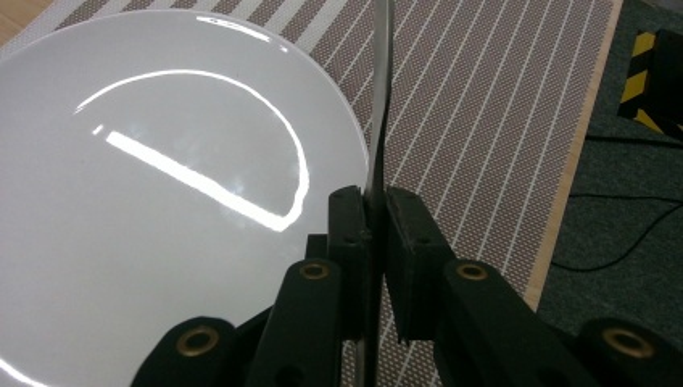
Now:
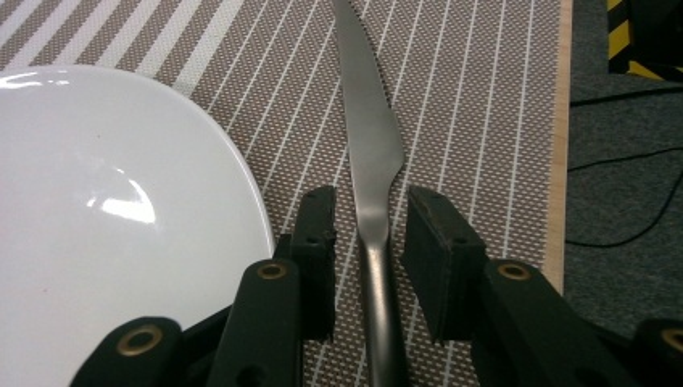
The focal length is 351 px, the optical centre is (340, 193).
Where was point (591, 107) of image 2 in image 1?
[594, 143]
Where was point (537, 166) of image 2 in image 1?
[554, 172]
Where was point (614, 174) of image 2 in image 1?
[597, 209]
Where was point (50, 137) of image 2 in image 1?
[200, 67]
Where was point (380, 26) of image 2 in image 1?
[460, 39]
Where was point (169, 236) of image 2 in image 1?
[288, 161]
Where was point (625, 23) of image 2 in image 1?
[644, 72]
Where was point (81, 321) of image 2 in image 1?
[217, 207]
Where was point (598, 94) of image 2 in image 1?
[602, 132]
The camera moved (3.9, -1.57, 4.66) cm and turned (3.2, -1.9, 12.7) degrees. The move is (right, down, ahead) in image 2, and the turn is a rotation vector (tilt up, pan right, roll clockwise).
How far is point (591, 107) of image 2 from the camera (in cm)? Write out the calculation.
Match in image 1: (594, 143)
Lens distortion: small
Corrected for the turn = (594, 143) rotated by (-3.2, 1.9, -12.7) degrees = (594, 105)
Disparity in x = 594 - 591 = 3 px, too small to triangulate
Depth by eye ≈ 83.2 cm
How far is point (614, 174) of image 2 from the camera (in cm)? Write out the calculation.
Match in image 1: (597, 209)
Lens distortion: small
Corrected for the turn = (597, 209) rotated by (-3.2, 1.9, -12.7) degrees = (614, 169)
Disparity in y = 169 - 174 = -5 px, too small to triangulate
Depth by eye ≈ 76.1 cm
